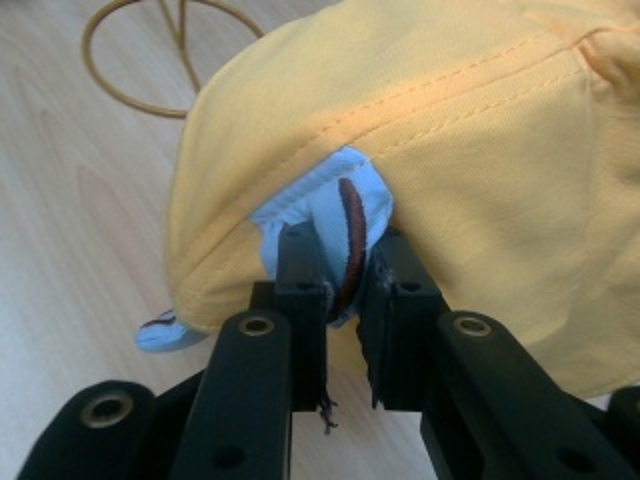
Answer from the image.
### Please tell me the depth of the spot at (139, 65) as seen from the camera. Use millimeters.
352

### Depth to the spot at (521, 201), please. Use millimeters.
113

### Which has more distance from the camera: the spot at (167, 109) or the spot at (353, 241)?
spot at (167, 109)

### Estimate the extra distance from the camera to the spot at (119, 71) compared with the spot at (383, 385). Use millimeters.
259

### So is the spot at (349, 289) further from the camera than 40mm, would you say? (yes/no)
Yes

